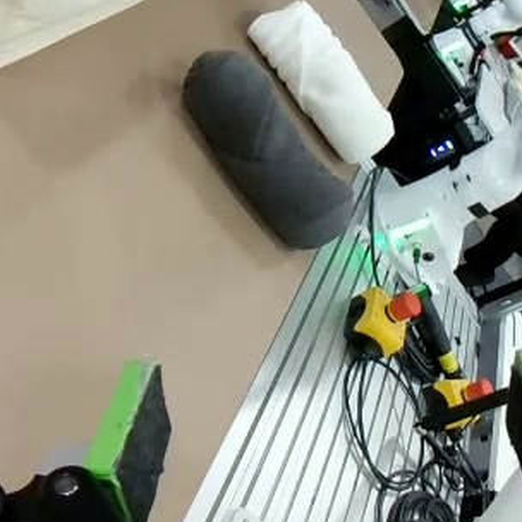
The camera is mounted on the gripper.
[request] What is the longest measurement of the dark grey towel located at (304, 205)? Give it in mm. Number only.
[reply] 209
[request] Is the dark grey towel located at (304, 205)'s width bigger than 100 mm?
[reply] No
